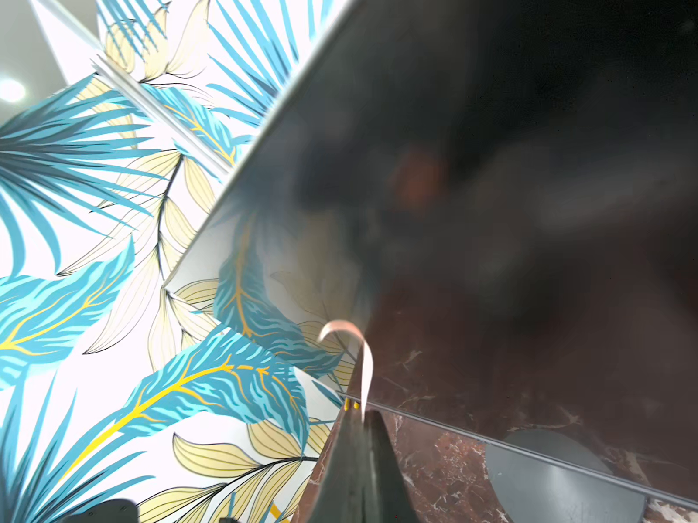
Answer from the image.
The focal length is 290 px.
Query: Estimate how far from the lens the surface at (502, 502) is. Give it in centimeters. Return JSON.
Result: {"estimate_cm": 42}
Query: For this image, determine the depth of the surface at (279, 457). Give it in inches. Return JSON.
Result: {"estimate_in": 31}
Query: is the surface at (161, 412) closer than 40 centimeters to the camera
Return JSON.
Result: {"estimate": false}
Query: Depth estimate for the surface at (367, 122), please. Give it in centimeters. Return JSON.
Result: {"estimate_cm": 7}
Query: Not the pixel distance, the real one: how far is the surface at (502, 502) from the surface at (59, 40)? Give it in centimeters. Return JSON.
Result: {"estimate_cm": 146}
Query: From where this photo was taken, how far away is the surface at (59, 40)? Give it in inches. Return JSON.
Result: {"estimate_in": 34}
